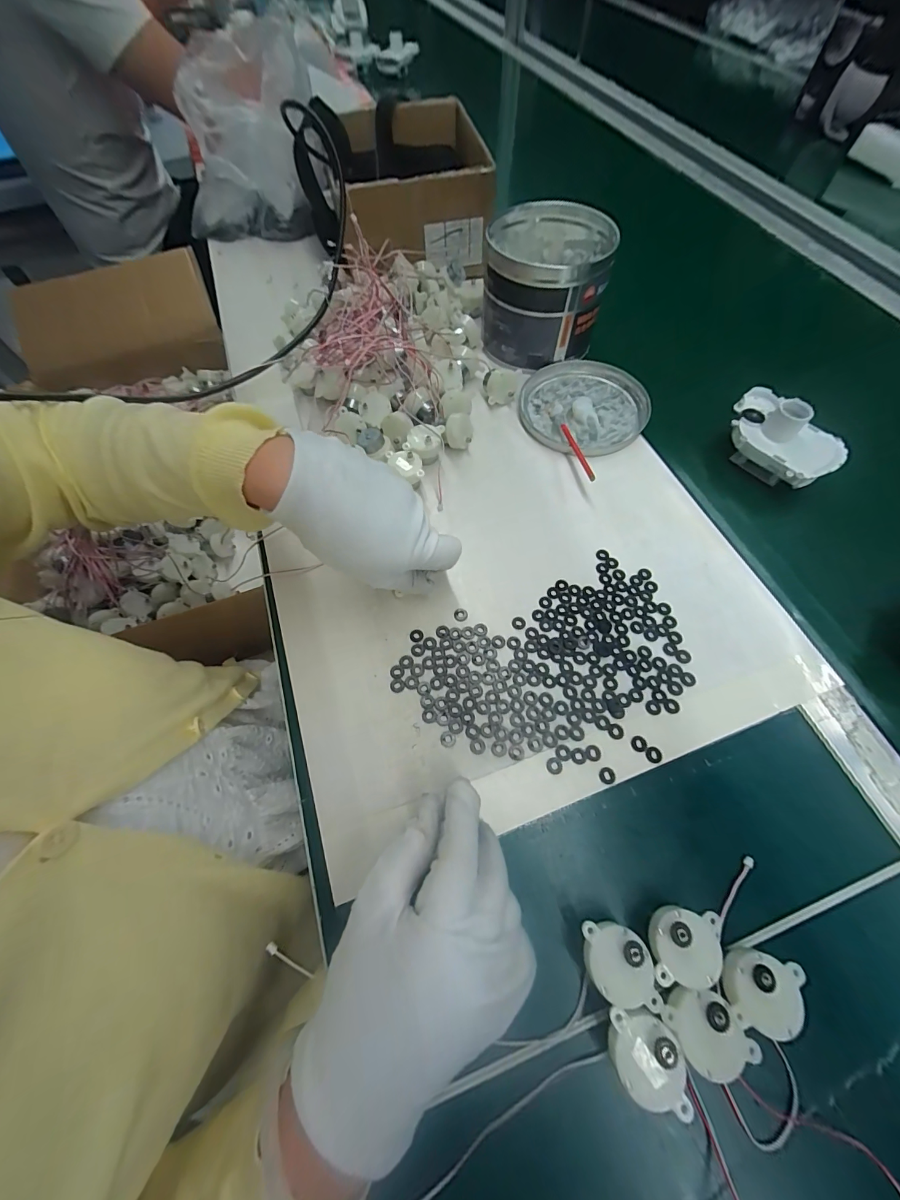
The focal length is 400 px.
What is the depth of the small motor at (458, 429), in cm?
39.0
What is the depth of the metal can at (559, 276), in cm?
43.1
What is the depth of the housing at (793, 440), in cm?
36.7
